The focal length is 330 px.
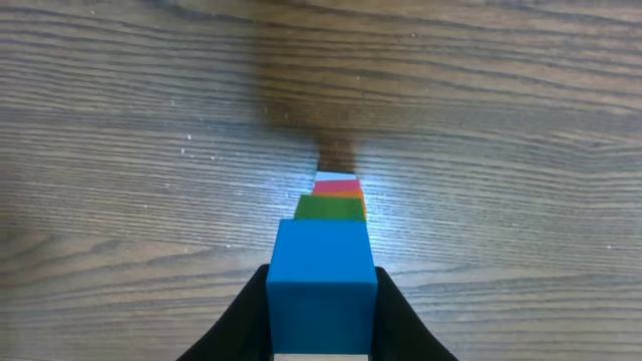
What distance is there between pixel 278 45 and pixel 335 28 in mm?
35

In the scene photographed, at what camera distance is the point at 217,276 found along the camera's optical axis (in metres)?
0.243

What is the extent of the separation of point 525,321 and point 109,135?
32.1 centimetres

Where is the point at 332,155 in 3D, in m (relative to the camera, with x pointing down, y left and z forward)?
(-0.018, -0.007, 0.210)

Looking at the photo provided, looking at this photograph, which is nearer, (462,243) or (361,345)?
(361,345)

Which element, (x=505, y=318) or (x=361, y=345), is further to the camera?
(x=505, y=318)

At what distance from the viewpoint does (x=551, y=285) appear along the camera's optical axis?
0.229 m

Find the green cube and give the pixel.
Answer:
(331, 209)

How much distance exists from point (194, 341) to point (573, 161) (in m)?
0.303

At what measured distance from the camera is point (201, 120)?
0.684ft

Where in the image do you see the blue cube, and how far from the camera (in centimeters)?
(323, 271), 8.1 centimeters

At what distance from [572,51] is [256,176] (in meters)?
0.202

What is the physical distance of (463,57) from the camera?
189 millimetres

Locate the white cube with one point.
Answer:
(336, 177)

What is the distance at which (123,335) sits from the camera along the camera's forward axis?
267mm

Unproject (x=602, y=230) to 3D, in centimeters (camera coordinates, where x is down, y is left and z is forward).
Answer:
(3.0, -18.6, 21.5)

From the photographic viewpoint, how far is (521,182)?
20.8 centimetres

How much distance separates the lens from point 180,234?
0.768 ft

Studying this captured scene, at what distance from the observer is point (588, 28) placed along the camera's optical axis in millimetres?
181

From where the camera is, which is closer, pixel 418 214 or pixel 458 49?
pixel 458 49
